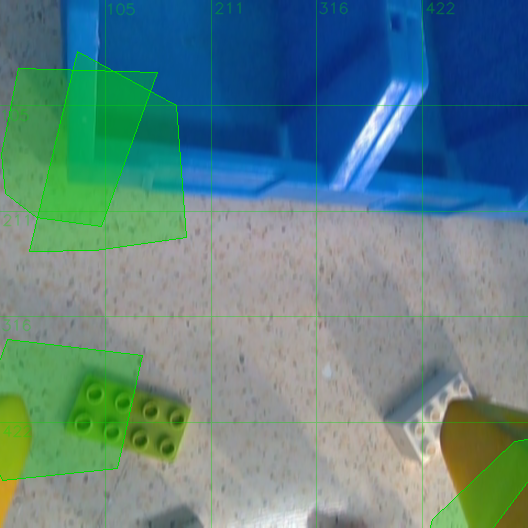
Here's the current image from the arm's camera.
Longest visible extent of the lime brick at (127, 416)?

Roughly 6.3 centimeters.

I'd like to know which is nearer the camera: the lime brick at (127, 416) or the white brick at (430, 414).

The lime brick.

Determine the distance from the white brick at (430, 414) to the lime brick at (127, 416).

Roughly 20.1 centimeters.

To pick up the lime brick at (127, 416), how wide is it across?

Roughly 3.2 centimeters.

